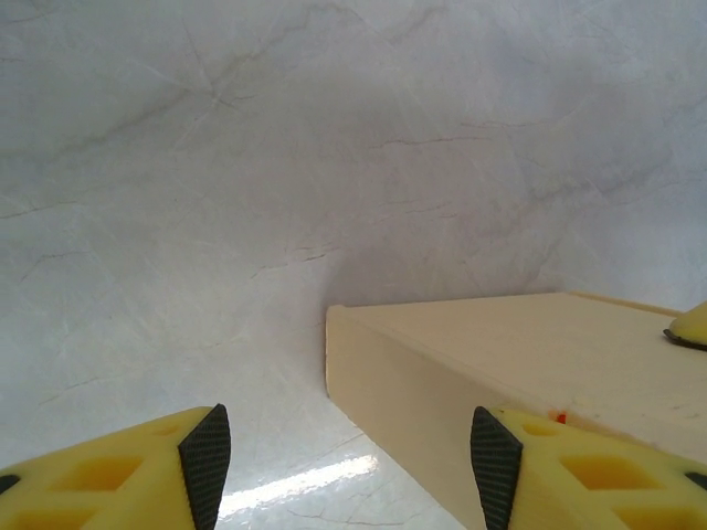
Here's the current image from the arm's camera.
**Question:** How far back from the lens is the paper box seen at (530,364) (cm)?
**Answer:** 11.9 cm

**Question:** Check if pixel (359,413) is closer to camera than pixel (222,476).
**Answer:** No

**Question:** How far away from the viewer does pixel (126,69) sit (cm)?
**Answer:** 14.3 cm

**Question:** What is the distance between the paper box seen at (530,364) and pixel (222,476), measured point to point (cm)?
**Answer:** 8.3 cm

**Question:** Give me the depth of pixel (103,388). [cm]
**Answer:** 14.2 cm

